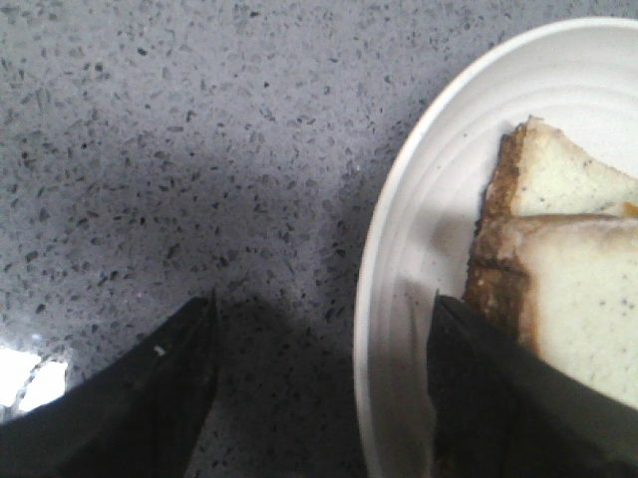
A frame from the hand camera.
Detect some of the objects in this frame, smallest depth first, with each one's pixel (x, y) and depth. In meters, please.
bread slice: [564, 286]; 0.104 m
bread slice: [539, 169]; 0.141 m
white bowl: [580, 77]; 0.161 m

